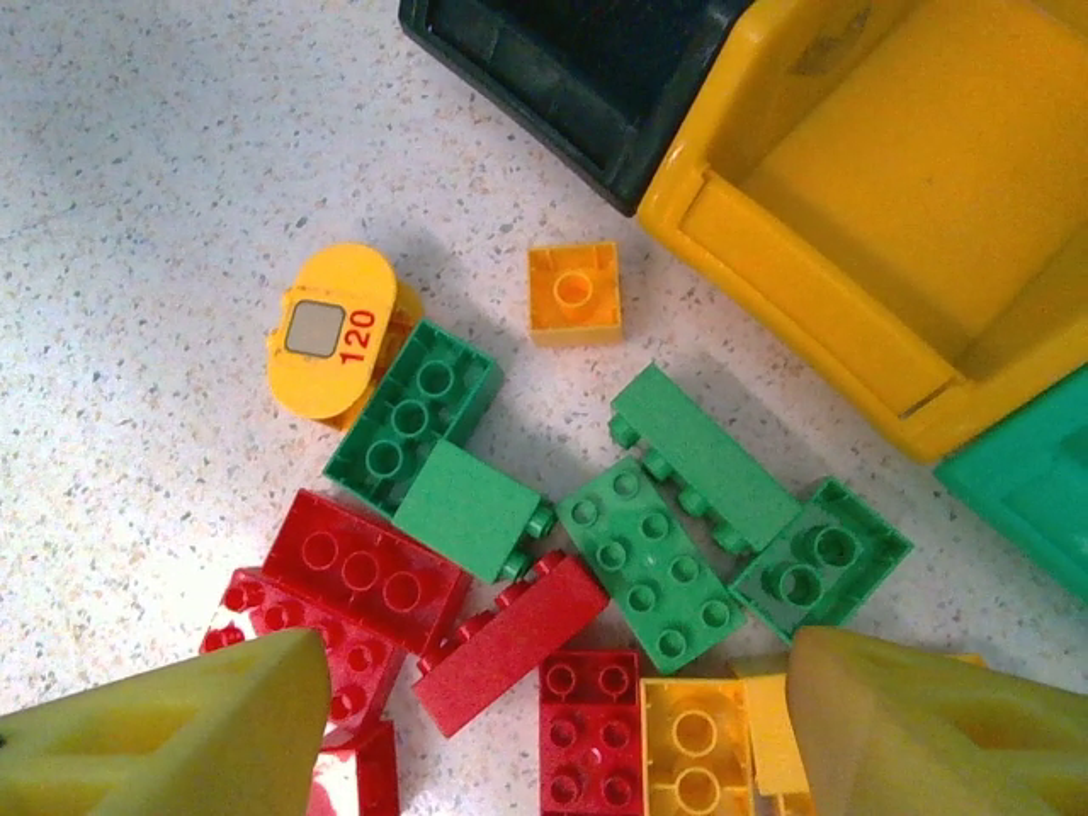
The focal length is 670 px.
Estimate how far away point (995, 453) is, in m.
0.18
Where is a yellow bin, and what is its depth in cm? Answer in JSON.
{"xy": [874, 170], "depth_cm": 23.9}
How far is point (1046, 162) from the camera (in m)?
0.23
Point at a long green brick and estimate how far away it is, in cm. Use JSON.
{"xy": [463, 509], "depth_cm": 20.9}
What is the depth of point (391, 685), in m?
0.23
